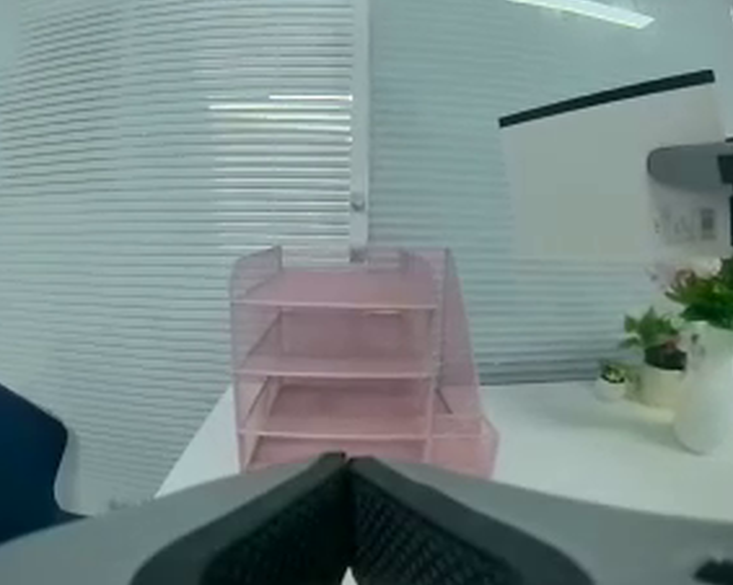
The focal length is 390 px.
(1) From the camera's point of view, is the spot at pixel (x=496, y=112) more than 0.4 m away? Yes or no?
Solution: Yes.
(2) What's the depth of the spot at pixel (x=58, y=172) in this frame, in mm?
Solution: 706 mm.
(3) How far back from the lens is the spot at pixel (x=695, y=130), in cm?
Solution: 22.6 cm.
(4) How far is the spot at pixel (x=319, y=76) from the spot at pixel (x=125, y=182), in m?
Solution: 0.462 m.
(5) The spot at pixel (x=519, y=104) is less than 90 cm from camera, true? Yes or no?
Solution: Yes.
